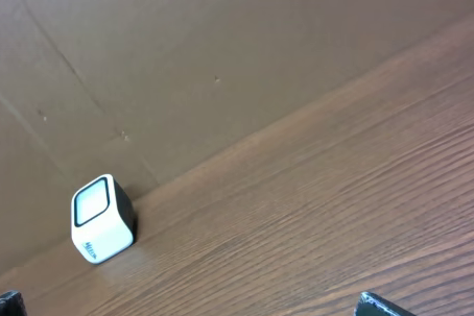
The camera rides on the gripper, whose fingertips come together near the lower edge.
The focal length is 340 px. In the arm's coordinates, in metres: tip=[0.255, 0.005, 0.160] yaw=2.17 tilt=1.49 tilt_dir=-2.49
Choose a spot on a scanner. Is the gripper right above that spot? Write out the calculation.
Scanner: at (102, 218)
Spot straight below the gripper: below the image
Offset right in the image: about -0.233 m
Offset up in the image: about 0.358 m
Image right, in the arm's axes = (cos(yaw), sin(yaw)) = (cos(2.17), sin(2.17)) = (-0.564, 0.826)
Image up, in the arm's axes = (-sin(yaw), cos(yaw)) = (-0.826, -0.564)
Move = offset right * image right + offset up * image up = -0.233 * (-0.564, 0.826) + 0.358 * (-0.826, -0.564) = (-0.164, -0.394) m
Target = tip + move = (0.255, 0.005) + (-0.164, -0.394) = (0.091, -0.389) m
Length of the move = sqrt((-0.164)^2 + (-0.394)^2) = 0.427 m
Lined up (within 0.02 m)? 0.427 >= 0.02, so no
